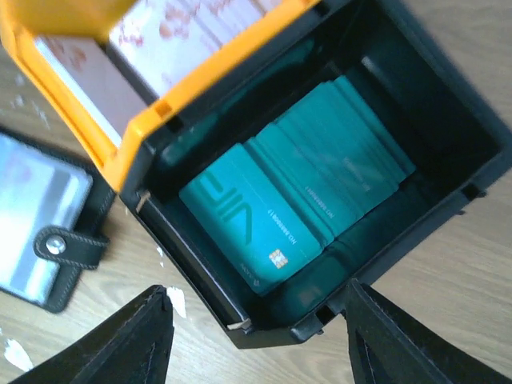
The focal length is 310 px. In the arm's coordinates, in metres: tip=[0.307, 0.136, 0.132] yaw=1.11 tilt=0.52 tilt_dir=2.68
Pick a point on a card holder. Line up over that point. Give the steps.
Card holder: pixel (77, 248)
Going straight down, the gripper lands at: (259, 253)
Error right in the picture ≈ -0.114 m
Error up in the picture ≈ 0.006 m
Picture right, in the arm's axes = (cos(yaw), sin(yaw)) = (cos(1.11), sin(1.11)) = (0.445, 0.896)
Picture up, in the arm's axes = (-sin(yaw), cos(yaw)) = (-0.896, 0.445)
Move = error right × picture right + error up × picture up = -0.114 × (0.445, 0.896) + 0.006 × (-0.896, 0.445) = (-0.056, -0.099) m
Goal = tip + move = (0.307, 0.136) + (-0.056, -0.099) = (0.251, 0.037) m
Length of the move = √((-0.056)² + (-0.099)²) = 0.114 m
Already lined up (within 0.02 m)? 0.114 ≥ 0.02, so no
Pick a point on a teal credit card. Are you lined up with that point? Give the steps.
Teal credit card: pixel (250, 220)
Going straight down, the gripper lands at: (259, 253)
Error right in the picture ≈ -0.005 m
Error up in the picture ≈ 0.022 m
Picture right, in the arm's axes = (cos(yaw), sin(yaw)) = (cos(1.11), sin(1.11)) = (0.445, 0.896)
Picture up, in the arm's axes = (-sin(yaw), cos(yaw)) = (-0.896, 0.445)
Move = error right × picture right + error up × picture up = -0.005 × (0.445, 0.896) + 0.022 × (-0.896, 0.445) = (-0.022, 0.005) m
Goal = tip + move = (0.307, 0.136) + (-0.022, 0.005) = (0.285, 0.141) m
Length of the move = √((-0.022)² + 0.005²) = 0.023 m
Lined up (within 0.02 m)? 0.023 ≥ 0.02, so no
